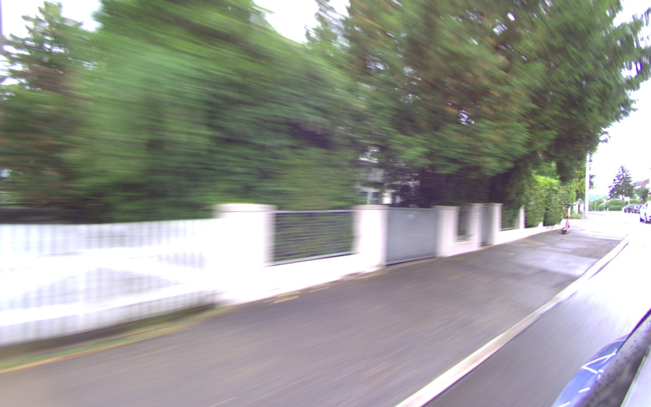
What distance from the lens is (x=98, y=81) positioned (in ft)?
10.3

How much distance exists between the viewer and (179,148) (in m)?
4.09

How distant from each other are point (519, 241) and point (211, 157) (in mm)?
10205

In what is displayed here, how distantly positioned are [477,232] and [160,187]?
7.93 meters

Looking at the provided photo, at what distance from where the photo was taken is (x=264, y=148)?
4862 millimetres

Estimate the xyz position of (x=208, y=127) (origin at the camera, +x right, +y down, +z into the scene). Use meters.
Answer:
(-1.45, -0.91, 4.19)

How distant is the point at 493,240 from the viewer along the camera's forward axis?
10312 mm

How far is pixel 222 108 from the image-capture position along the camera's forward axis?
4.10m

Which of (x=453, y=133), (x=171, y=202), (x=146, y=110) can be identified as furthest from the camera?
(x=453, y=133)

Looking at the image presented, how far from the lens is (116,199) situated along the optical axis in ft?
23.4

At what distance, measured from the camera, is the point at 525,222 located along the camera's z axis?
12332mm

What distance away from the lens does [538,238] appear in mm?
11732

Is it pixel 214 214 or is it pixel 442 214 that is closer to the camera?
pixel 214 214

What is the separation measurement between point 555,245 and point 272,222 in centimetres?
943

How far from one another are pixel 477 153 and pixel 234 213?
14.4 feet

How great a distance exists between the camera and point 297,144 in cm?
551

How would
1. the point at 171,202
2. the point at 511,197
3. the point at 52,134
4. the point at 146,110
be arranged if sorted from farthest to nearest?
the point at 511,197
the point at 52,134
the point at 171,202
the point at 146,110

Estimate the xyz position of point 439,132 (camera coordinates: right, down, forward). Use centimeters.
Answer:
(213, -128, 637)

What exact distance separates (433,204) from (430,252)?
158 cm

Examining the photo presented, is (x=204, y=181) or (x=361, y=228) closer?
(x=204, y=181)

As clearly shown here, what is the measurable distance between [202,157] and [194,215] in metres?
0.95

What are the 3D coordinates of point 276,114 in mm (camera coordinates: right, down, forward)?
(-647, -1143, 4506)

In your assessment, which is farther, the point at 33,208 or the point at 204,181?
the point at 33,208
